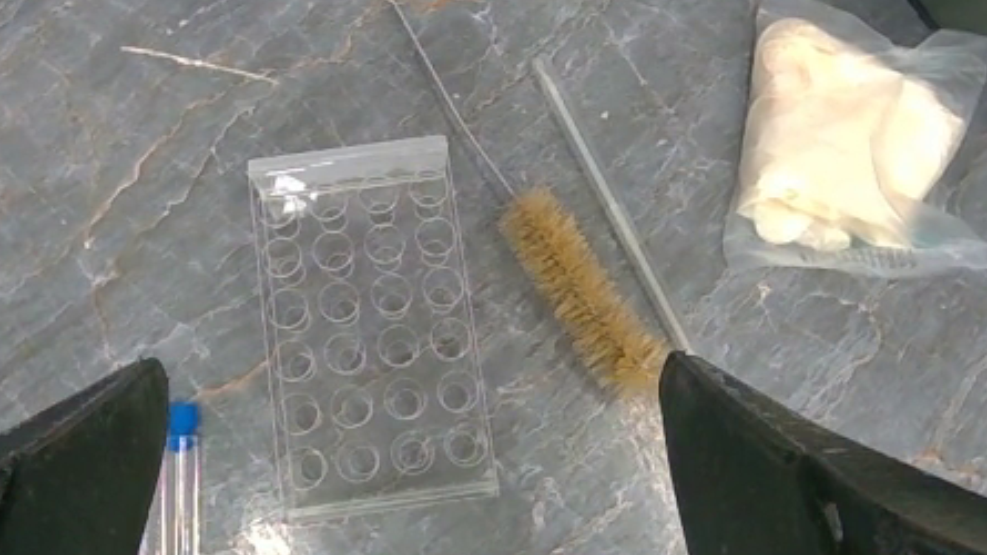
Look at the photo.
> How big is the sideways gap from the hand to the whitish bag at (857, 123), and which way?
17.3 centimeters to the right
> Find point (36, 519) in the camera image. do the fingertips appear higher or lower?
higher
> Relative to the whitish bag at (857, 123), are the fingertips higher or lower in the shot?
lower
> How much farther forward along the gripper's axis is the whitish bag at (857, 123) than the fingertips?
18.1 centimeters
